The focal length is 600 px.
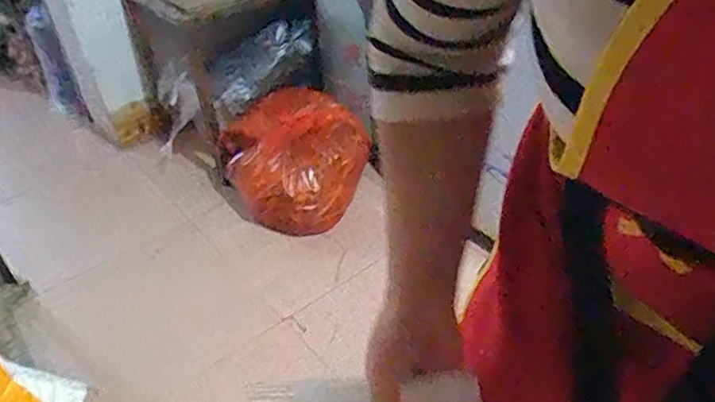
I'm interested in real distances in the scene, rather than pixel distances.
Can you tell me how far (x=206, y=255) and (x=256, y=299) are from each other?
0.230 meters

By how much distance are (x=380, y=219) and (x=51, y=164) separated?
108.6cm

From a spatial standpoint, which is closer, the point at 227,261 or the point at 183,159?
the point at 227,261

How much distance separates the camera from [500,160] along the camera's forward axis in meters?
0.482

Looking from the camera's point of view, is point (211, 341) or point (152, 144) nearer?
point (211, 341)

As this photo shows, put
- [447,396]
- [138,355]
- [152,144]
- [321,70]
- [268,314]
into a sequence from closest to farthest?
[447,396] < [138,355] < [268,314] < [321,70] < [152,144]

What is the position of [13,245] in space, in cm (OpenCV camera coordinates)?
(-101.9, 13.3, 179.0)

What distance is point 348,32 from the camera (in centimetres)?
182.1

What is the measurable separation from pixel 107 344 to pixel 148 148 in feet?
2.936

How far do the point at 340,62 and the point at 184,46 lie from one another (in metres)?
0.485

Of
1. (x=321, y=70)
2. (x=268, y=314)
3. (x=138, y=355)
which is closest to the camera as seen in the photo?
(x=138, y=355)

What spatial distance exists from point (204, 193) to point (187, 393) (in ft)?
2.640

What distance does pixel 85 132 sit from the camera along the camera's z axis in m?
1.986

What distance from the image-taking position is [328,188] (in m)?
1.684

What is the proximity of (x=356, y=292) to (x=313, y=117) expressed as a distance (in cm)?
51.9

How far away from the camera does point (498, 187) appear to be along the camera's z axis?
0.487 meters

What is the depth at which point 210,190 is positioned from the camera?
1982 mm

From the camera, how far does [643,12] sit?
19.3 cm

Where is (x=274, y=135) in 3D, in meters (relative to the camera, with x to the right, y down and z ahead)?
(-0.231, -0.183, 1.683)

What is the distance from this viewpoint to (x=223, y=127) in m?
1.827

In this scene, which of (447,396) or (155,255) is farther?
(155,255)

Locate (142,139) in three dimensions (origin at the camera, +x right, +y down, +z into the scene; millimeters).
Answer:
(-759, -217, 2131)

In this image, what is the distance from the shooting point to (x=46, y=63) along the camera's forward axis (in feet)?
7.883
